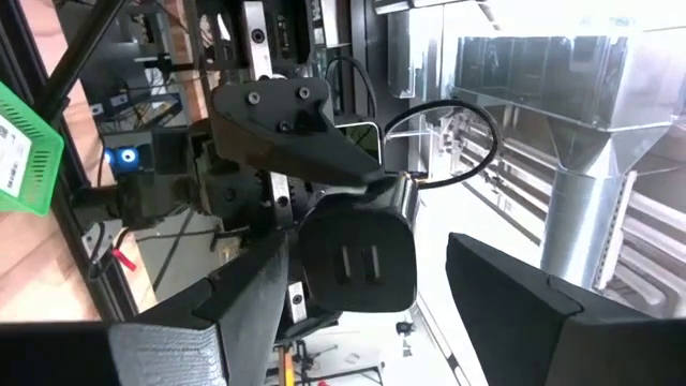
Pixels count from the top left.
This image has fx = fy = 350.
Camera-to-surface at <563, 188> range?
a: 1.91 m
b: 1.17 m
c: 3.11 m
a
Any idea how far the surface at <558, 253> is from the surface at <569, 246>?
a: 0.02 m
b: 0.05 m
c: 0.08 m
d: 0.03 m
c
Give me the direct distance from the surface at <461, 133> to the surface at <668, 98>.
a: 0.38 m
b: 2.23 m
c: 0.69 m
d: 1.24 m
b
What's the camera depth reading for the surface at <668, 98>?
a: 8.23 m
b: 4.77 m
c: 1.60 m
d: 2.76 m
c
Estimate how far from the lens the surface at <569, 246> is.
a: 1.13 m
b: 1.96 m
b
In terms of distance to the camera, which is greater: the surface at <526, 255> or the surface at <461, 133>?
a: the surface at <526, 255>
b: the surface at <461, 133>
b
